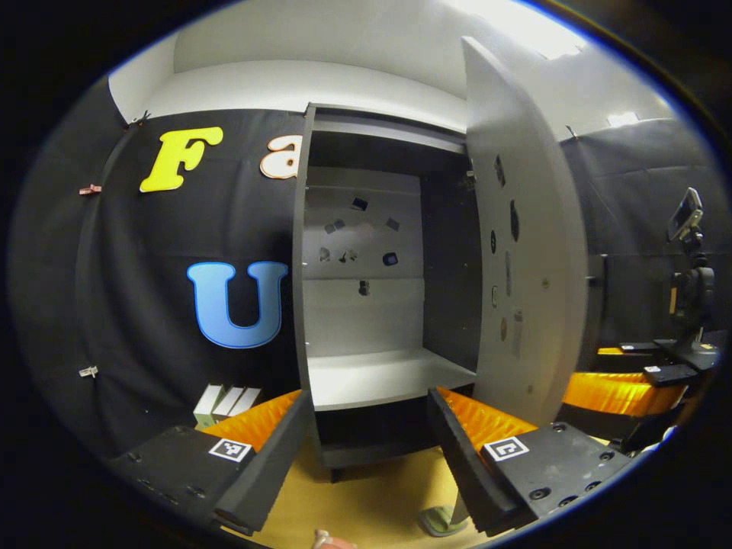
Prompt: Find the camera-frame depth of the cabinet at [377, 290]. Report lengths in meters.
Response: 0.731

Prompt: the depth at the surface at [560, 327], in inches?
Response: 11.0

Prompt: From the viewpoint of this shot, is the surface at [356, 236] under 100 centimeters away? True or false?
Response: True

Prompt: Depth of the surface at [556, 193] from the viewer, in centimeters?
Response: 27.8

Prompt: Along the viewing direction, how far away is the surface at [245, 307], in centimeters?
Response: 72.1

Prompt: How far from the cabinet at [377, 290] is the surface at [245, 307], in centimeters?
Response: 43.3

